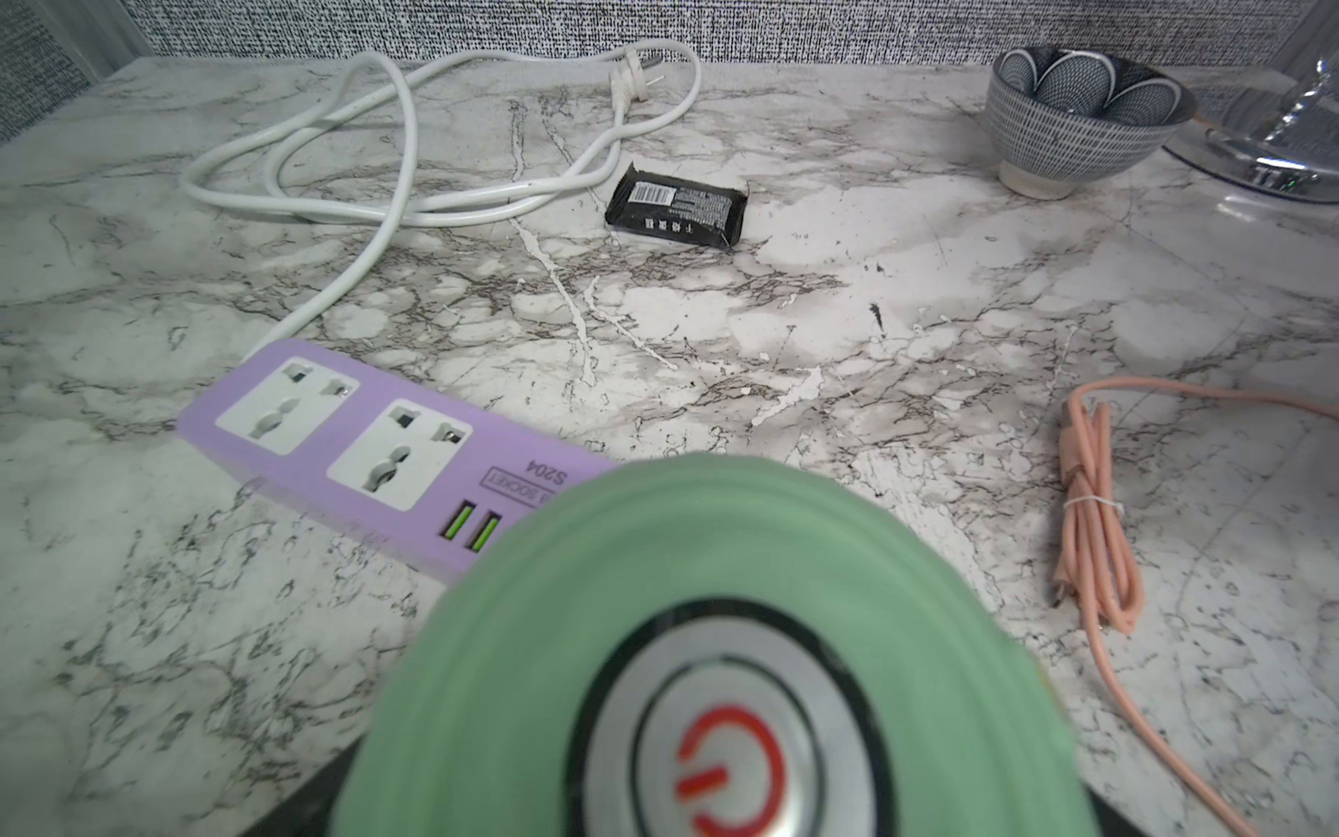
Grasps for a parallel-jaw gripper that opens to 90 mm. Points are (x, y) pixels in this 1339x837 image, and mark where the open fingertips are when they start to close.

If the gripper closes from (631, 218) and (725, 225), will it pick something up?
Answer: No

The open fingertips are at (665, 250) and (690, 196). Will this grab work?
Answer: Yes

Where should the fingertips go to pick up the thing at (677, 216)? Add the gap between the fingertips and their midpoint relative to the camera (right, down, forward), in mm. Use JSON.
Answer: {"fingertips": [[600, 220], [752, 220]], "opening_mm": 90, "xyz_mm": [-4, -114, 276]}

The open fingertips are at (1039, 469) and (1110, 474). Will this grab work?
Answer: Yes

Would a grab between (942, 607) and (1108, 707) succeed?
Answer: No

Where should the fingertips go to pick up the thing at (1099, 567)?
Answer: [[1030, 476], [1140, 515]]

